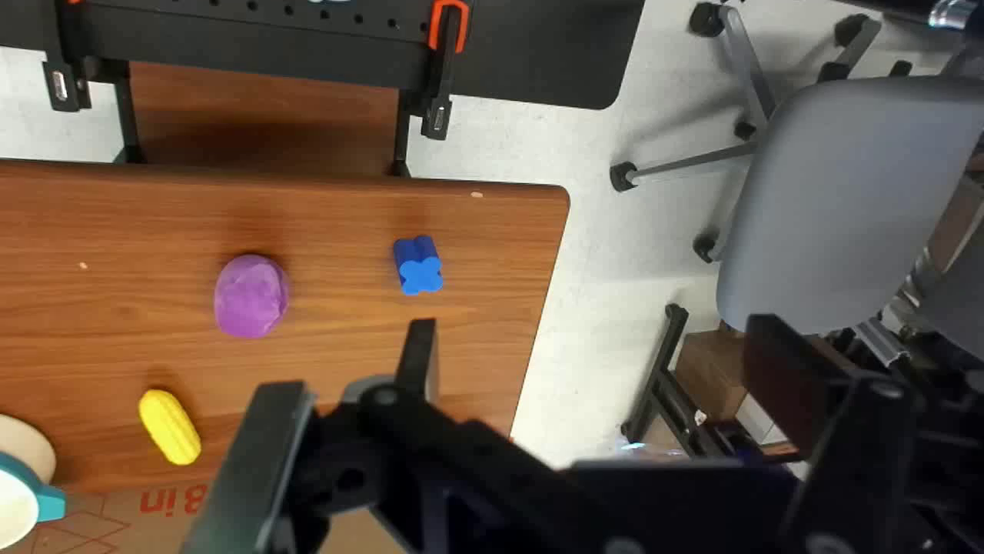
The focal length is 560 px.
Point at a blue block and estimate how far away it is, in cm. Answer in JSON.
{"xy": [419, 265], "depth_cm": 46.8}
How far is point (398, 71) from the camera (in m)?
0.442
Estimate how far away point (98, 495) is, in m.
0.566
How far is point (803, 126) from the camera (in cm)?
79.7
